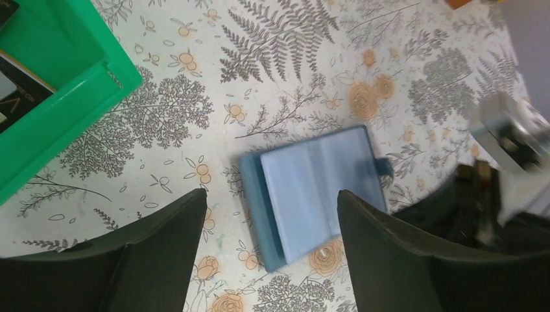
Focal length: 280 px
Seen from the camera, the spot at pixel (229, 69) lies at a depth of 10.0 inches.
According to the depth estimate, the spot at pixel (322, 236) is 10.4 inches from the camera.
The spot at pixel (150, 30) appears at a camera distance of 8.9 inches.
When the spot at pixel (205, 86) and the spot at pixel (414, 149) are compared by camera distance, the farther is the spot at pixel (414, 149).
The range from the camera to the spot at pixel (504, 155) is 6.6 inches.
